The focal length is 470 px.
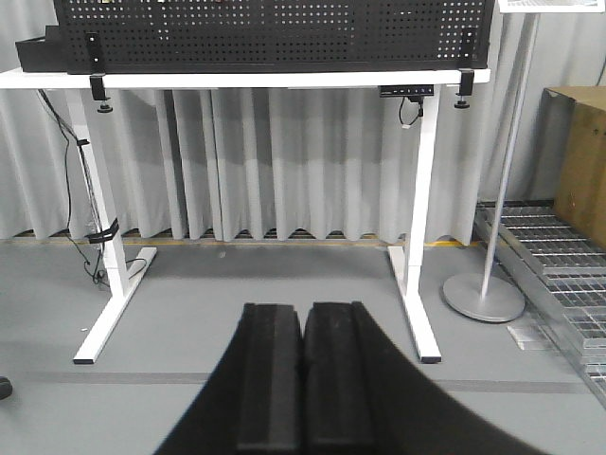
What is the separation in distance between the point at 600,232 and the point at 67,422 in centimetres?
174.7

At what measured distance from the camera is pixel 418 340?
1451 millimetres

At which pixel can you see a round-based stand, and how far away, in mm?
(483, 297), 1664 mm

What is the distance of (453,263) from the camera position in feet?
6.29

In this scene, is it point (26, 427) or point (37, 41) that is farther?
point (26, 427)

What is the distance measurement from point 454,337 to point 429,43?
91.0 cm

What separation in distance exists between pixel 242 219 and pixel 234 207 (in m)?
0.08

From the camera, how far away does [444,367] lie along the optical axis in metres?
1.38

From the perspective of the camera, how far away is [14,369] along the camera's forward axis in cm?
142.9

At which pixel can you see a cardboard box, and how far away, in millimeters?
[579, 161], 1705 millimeters

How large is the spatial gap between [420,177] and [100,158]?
1012 mm

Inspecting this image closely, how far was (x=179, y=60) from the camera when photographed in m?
1.10

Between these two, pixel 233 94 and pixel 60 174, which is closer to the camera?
pixel 233 94

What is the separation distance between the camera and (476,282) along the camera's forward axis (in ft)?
5.72

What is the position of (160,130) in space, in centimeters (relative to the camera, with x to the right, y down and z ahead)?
(-56.1, -33.1, 187.5)

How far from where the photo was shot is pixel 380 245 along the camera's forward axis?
2.07 m

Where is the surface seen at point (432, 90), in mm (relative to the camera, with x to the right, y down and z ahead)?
(307, -289, 1103)

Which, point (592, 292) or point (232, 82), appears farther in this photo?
point (592, 292)

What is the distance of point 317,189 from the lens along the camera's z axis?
1.98 metres
